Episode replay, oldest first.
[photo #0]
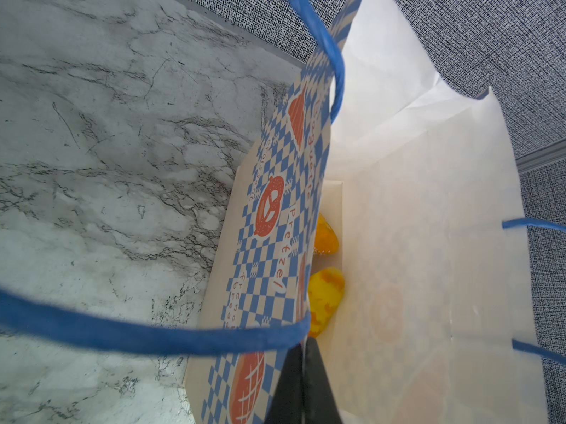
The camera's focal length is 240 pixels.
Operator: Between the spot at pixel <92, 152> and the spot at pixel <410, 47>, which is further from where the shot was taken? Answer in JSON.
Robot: {"value": "spot at pixel <92, 152>"}
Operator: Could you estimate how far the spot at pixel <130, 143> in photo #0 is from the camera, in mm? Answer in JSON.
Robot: {"value_mm": 319}
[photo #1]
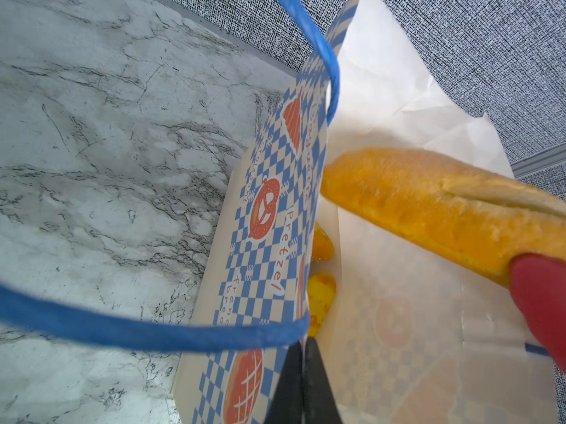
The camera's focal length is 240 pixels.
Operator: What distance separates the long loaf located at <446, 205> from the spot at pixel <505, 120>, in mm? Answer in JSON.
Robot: {"value_mm": 668}
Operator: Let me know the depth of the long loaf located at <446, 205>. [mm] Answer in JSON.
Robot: {"value_mm": 141}
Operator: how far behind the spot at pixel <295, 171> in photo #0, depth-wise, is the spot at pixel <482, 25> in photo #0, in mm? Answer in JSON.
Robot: {"value_mm": 307}
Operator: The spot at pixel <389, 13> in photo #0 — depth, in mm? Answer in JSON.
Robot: {"value_mm": 129}
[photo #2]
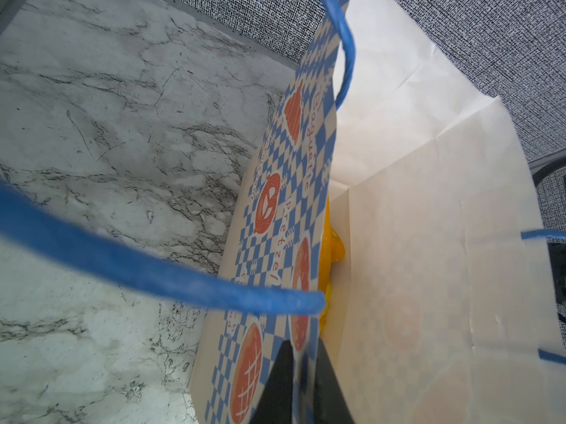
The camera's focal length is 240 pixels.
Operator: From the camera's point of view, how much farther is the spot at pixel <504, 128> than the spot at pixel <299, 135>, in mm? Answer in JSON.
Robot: {"value_mm": 42}
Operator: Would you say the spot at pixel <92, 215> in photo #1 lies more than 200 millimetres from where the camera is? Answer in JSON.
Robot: {"value": true}
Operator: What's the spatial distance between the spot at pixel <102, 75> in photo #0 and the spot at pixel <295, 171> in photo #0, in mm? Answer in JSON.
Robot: {"value_mm": 355}
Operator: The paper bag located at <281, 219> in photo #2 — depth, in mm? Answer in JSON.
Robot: {"value_mm": 114}
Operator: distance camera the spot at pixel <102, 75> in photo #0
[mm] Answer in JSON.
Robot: {"value_mm": 326}
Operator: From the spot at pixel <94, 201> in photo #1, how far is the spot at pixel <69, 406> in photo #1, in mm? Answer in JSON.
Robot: {"value_mm": 190}
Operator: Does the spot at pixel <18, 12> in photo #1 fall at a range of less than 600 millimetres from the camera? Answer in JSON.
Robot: {"value": true}
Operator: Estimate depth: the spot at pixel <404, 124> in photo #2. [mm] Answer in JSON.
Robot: {"value_mm": 215}
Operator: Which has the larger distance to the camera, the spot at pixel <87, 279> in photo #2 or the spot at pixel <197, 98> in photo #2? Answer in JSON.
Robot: {"value": "spot at pixel <197, 98> in photo #2"}
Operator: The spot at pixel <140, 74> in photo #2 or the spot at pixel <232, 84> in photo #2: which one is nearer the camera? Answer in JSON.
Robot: {"value": "spot at pixel <140, 74> in photo #2"}
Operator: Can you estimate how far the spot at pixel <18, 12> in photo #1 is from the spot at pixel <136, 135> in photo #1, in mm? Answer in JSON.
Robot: {"value_mm": 176}
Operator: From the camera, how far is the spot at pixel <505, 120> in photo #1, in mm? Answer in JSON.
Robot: {"value_mm": 570}
